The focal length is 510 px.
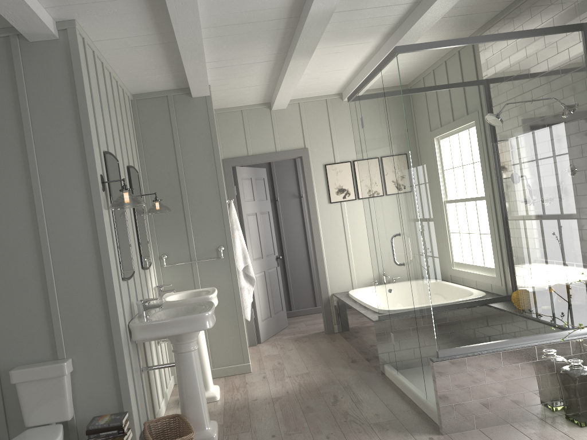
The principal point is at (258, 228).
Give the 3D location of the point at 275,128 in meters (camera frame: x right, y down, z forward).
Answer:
(0.20, -1.16, 5.90)

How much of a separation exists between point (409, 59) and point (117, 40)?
191 cm

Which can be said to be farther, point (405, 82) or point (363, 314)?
point (363, 314)

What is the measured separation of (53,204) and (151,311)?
1.08 metres

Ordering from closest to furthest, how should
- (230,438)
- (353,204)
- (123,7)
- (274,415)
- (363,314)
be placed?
(123,7)
(230,438)
(274,415)
(363,314)
(353,204)

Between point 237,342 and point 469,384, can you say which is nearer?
point 469,384

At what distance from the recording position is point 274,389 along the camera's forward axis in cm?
429

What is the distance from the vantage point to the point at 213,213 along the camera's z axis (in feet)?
15.9

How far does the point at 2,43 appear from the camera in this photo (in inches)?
119

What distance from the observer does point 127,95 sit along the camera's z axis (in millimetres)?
4609

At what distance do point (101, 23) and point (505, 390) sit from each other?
10.9 ft

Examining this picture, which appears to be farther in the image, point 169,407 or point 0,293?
point 169,407

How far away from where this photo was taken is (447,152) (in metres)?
3.08

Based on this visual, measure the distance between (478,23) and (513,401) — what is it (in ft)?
9.69

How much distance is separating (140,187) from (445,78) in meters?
2.65

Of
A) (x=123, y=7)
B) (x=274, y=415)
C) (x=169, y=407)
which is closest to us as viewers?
(x=123, y=7)

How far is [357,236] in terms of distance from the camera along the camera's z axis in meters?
5.97

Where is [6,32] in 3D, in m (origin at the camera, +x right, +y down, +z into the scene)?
(-1.49, -1.15, 3.00)

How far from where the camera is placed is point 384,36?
4.14m

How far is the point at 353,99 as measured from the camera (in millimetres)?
4116

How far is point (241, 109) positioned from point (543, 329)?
3912 mm

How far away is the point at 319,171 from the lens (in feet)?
19.5

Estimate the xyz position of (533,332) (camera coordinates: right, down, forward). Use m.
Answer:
(1.70, 0.65, 3.12)
